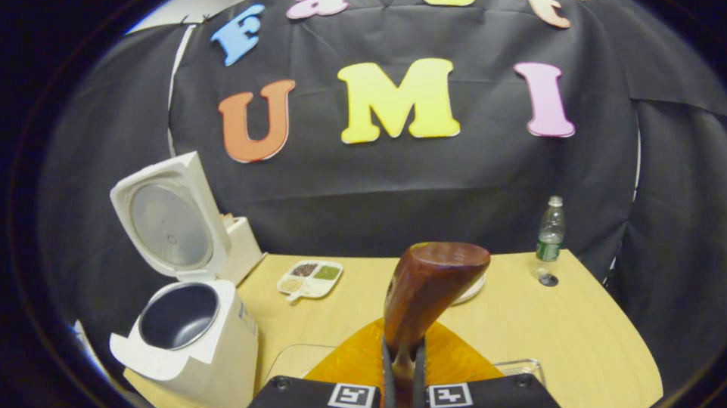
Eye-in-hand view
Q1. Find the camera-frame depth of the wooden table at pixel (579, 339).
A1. The camera is 0.235 meters from the wooden table at pixel (579, 339).

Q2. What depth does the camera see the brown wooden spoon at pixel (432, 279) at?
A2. 0.072 meters from the camera.

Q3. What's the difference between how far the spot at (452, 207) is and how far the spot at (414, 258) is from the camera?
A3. About 0.627 meters.

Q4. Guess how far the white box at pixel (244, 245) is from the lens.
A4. 0.676 meters.

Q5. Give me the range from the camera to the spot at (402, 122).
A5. I'd estimate 0.688 meters.

